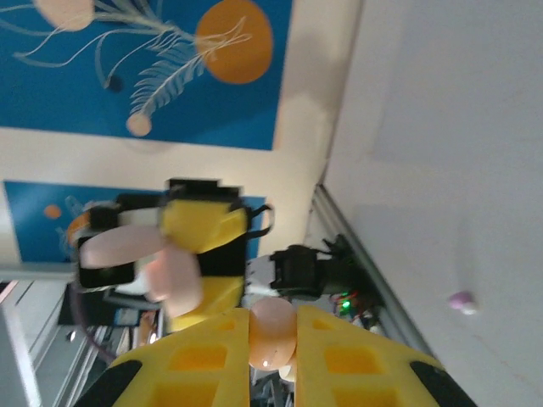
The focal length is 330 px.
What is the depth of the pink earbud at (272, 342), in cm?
8.7
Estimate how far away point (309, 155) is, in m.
0.820
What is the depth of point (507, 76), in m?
0.308
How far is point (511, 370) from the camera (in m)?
0.286
